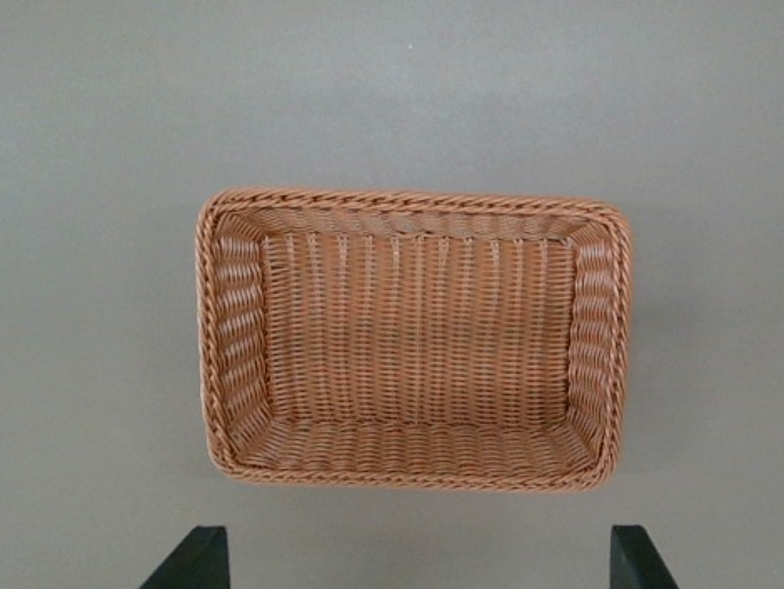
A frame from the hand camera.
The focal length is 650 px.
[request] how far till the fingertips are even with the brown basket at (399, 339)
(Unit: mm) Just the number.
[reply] 412
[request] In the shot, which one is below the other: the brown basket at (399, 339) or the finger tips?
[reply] the finger tips
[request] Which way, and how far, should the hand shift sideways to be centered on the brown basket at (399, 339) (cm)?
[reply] 4.6 to the left
